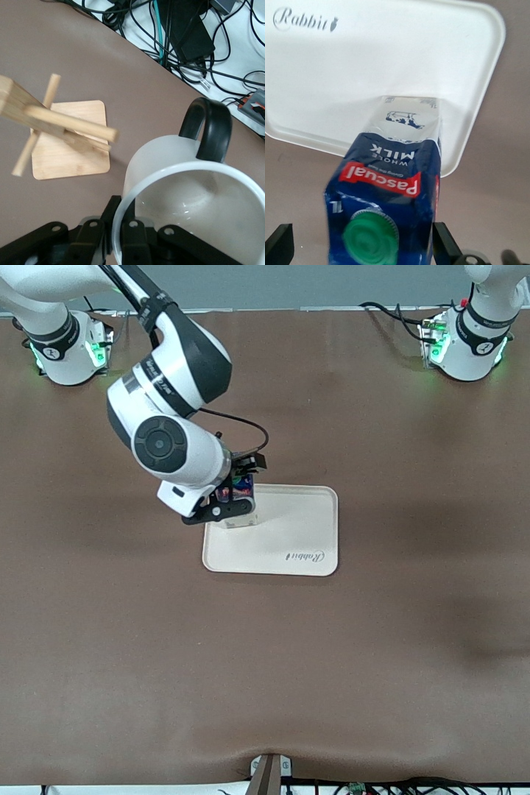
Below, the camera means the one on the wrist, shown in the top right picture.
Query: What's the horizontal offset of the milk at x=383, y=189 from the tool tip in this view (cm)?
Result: 1.4 centimetres right
